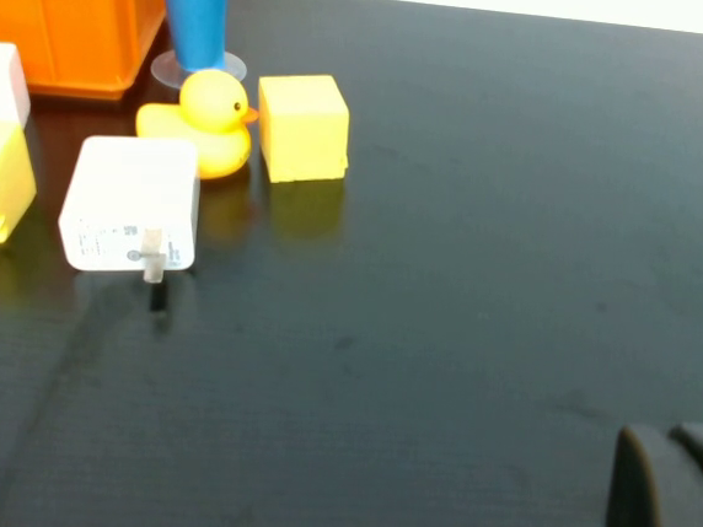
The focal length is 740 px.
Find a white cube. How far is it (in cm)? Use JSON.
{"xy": [6, 102], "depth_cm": 35.9}
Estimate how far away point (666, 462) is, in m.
0.100
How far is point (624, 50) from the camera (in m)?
0.545
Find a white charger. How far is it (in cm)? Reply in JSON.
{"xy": [127, 219], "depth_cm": 29.4}
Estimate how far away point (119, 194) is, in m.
0.300
